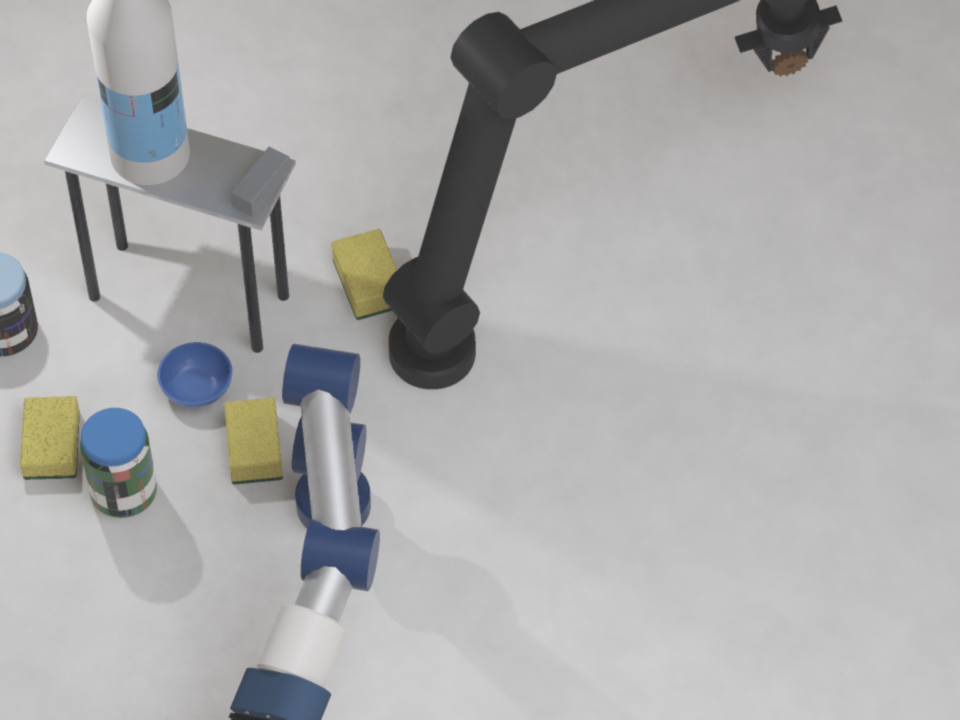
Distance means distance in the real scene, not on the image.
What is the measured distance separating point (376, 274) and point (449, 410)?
18.9 centimetres

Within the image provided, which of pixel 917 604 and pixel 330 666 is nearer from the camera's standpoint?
pixel 330 666

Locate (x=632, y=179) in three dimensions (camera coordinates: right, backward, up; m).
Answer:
(0.185, -3.503, 0.218)

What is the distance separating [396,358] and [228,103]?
1.495 feet

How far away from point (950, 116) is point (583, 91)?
0.452m

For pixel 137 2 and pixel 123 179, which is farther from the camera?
pixel 123 179

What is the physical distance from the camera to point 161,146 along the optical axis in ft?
10.242

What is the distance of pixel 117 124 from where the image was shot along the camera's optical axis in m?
3.093

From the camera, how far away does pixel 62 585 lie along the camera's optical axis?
10.459ft

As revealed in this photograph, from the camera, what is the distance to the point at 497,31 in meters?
2.990

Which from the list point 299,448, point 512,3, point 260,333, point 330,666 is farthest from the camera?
point 512,3

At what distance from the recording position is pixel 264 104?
356.7cm

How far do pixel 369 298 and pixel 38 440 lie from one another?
0.415 m

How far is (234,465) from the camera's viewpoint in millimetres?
3230

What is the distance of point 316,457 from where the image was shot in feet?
9.722

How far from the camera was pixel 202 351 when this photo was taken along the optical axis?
3.338 m

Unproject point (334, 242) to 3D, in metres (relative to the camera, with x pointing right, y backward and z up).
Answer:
(-0.171, -3.402, 0.138)

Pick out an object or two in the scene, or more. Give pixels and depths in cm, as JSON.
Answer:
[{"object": "sponge", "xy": [364, 271], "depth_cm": 337.9}, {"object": "block", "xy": [260, 181], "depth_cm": 313.9}]
